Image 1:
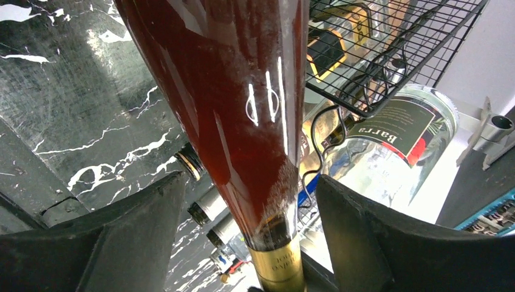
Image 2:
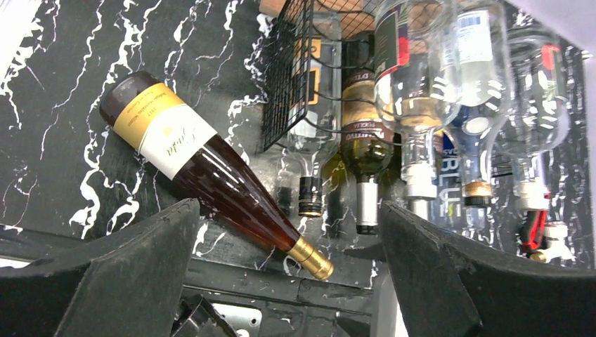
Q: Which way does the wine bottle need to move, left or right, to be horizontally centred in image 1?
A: left
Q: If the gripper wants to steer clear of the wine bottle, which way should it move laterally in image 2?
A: right
